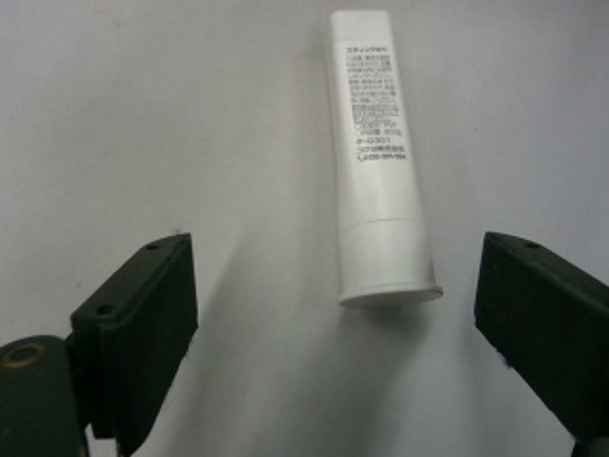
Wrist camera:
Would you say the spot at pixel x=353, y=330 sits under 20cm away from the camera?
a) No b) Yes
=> b) Yes
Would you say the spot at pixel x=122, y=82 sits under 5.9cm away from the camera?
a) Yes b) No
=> b) No
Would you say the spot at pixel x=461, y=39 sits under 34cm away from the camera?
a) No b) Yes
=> b) Yes
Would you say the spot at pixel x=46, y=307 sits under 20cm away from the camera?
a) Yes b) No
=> a) Yes
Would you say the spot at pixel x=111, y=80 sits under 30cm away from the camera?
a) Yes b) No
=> a) Yes
